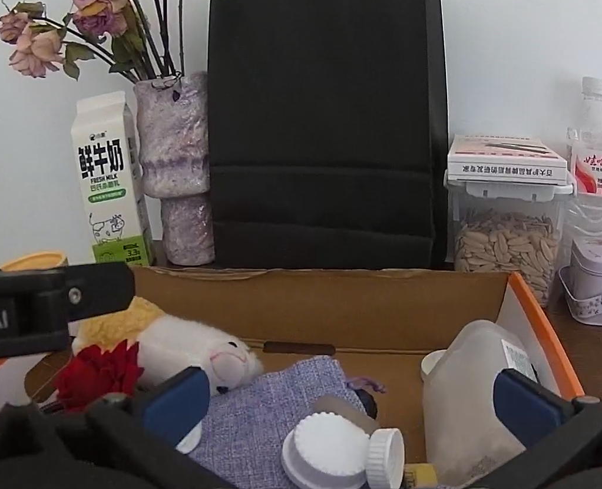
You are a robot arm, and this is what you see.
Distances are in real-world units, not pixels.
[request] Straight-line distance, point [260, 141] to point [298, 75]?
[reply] Around 82 millimeters
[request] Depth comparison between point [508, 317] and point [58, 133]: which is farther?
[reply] Point [58, 133]
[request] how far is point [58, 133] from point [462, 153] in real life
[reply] Around 788 millimeters
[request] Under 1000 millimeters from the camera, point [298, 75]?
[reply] Yes
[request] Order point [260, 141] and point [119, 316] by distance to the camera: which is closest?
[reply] Point [119, 316]
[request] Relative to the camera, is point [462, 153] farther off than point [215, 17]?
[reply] No
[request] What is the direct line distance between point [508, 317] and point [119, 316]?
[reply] Around 248 millimeters
